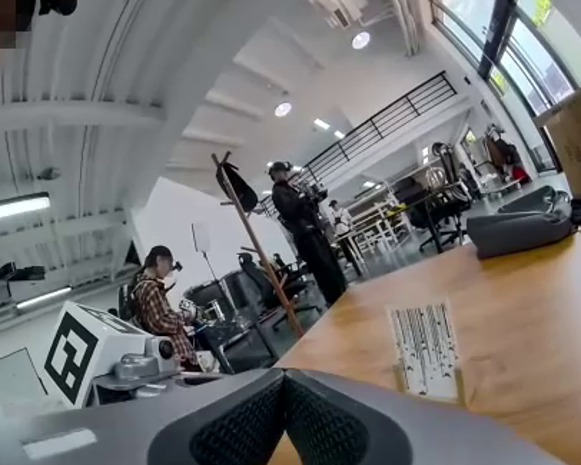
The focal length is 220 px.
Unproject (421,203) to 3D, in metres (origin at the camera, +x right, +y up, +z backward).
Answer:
(1.166, 0.276, -1.777)

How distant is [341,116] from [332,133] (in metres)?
0.568

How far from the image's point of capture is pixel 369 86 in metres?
5.153

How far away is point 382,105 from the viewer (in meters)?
5.430

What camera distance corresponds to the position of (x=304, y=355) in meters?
0.568

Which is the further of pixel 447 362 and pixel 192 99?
pixel 192 99

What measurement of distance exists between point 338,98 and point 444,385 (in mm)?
6625

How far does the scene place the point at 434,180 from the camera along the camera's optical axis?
1.658 m

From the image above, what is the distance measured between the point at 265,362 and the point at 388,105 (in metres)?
6.472

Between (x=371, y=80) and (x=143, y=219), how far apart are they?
20.142 ft

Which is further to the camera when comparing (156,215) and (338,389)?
(156,215)

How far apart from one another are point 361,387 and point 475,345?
1.162 feet

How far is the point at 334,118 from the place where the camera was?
19.443 ft

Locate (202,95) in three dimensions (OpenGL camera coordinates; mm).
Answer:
(-745, 1203, -1659)

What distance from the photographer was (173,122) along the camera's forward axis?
182.3 cm

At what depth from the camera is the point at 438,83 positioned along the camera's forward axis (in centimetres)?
437.9

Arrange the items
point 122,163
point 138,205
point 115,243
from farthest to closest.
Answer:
point 115,243, point 138,205, point 122,163

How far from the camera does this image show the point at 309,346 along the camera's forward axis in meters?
0.614

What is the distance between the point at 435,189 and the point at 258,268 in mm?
2172

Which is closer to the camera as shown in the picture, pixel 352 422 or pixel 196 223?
pixel 352 422

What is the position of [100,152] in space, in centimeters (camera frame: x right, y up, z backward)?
(-194.6, 88.8, -177.2)

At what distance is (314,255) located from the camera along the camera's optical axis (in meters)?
1.999

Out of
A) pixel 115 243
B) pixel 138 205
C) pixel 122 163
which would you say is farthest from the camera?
pixel 115 243
